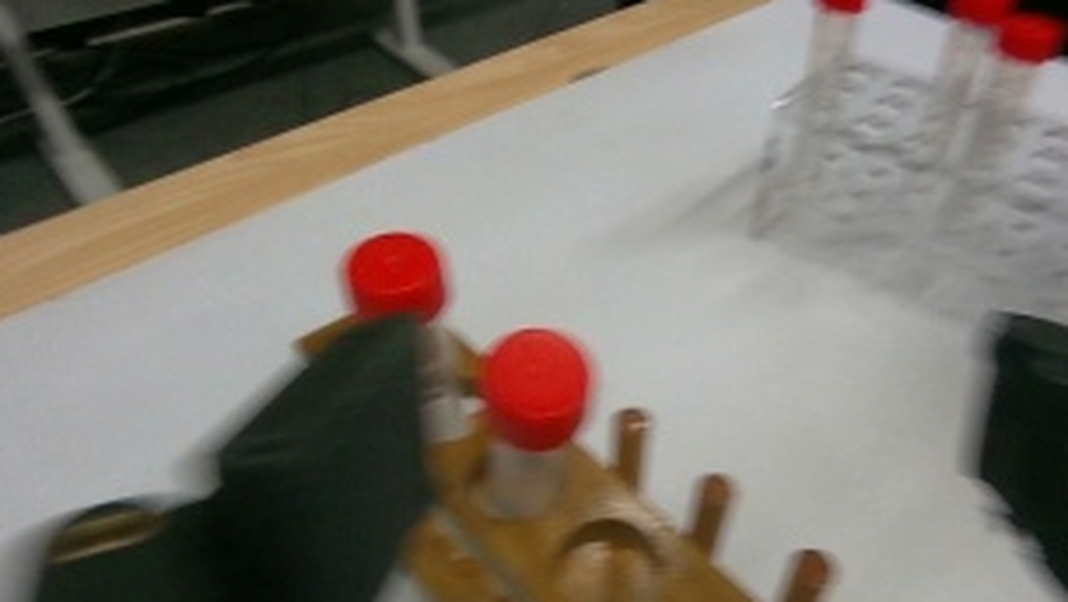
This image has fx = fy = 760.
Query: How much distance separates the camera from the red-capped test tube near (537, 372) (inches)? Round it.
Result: The camera is separated from the red-capped test tube near (537, 372) by 5 in.
